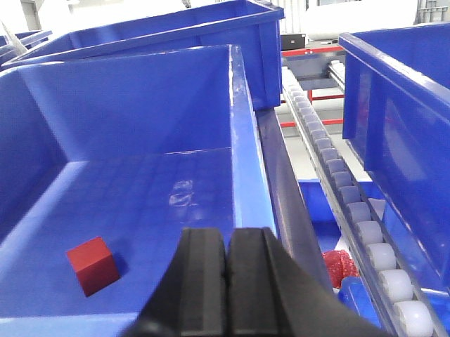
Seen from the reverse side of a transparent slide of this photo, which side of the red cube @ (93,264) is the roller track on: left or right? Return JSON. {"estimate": "left"}
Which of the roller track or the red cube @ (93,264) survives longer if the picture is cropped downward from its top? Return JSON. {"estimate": "the red cube"}
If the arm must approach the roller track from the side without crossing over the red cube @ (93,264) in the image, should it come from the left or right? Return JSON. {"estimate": "right"}
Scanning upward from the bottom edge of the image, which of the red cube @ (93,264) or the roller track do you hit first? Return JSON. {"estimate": "the red cube"}
